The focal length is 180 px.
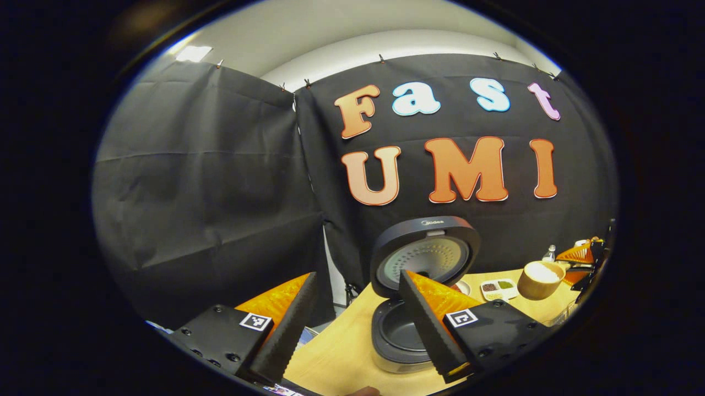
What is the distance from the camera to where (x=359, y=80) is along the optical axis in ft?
2.654

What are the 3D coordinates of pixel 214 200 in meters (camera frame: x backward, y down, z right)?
(-0.493, 0.008, -0.505)

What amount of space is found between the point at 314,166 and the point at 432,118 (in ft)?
2.370

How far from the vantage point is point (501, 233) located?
1.826ft

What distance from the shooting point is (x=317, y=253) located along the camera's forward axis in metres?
1.033

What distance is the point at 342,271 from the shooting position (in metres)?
1.131

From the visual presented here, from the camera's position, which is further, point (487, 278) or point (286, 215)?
point (286, 215)

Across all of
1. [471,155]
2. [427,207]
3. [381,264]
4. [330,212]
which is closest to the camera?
[381,264]

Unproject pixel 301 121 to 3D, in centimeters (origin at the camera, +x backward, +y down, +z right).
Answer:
(-99.1, -56.3, -33.4)

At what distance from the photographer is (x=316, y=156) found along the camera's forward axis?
1.016 metres

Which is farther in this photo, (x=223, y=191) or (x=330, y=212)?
(x=330, y=212)

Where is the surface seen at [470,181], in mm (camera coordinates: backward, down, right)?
(-622, -81, 492)

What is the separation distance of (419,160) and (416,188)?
5.71 inches

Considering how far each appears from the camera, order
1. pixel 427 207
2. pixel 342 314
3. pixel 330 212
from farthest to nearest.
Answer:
pixel 330 212
pixel 427 207
pixel 342 314

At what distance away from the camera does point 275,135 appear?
2.718ft

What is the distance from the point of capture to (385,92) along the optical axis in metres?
0.747

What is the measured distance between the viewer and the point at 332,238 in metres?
1.106

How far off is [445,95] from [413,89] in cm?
15.9

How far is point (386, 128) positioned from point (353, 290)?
1.230 meters

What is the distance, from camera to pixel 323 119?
971 millimetres

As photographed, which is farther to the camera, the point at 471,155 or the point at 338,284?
the point at 338,284

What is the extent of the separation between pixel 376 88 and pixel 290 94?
597 mm

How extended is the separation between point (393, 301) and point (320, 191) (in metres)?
0.820
